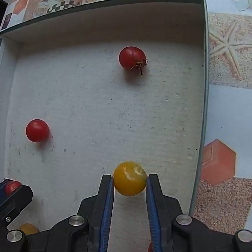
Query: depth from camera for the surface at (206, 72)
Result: 0.107 metres.
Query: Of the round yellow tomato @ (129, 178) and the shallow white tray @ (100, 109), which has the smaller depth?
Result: The round yellow tomato.
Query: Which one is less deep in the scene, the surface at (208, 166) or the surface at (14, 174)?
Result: The surface at (208, 166).
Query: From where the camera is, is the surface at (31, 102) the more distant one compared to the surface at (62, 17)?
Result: Yes.
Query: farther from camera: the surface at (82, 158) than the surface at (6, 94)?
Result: No.
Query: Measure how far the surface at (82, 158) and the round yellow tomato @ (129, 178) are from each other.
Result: 0.057 metres.
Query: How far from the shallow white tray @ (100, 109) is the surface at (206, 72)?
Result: 0.088 metres.
